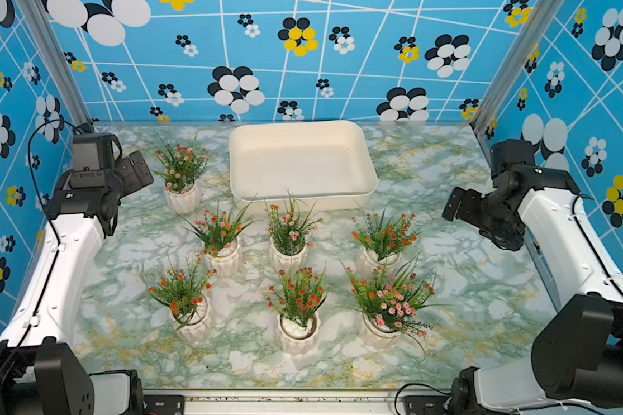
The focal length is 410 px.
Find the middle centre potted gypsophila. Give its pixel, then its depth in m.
(289, 227), 0.859 m
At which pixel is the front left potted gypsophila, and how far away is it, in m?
(185, 292), 0.787 m
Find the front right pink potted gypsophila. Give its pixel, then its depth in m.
(390, 303), 0.734 m
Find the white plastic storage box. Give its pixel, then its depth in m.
(328, 164), 1.151 m
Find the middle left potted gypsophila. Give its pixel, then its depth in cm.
(219, 231), 85.0 cm
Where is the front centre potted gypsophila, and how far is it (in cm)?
(299, 297), 74.4 cm
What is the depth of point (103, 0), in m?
0.97
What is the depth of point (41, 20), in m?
0.97
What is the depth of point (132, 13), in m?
0.99
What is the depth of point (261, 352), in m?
0.83
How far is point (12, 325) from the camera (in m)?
0.43
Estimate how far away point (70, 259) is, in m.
0.49
